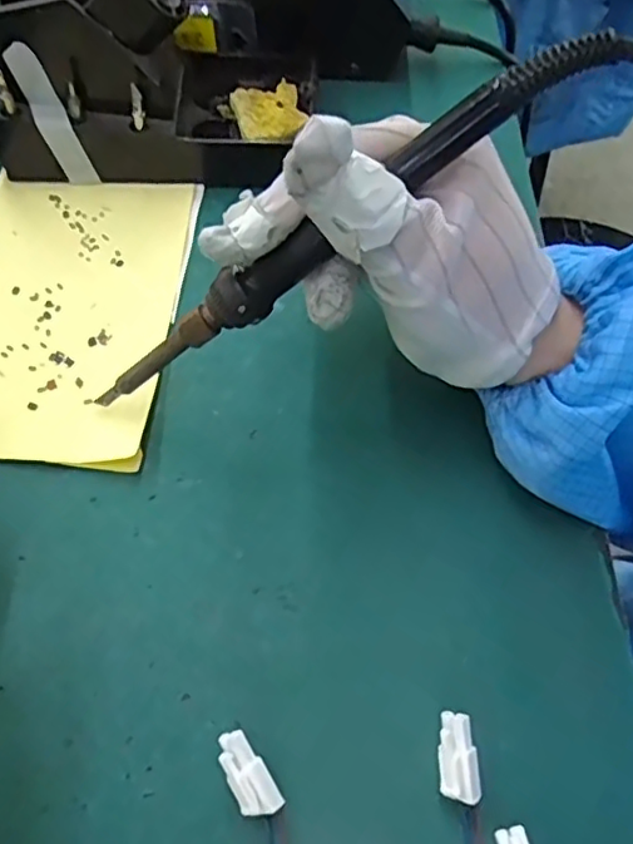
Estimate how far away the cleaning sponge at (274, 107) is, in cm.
37.1
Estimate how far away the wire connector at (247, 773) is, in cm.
21.4
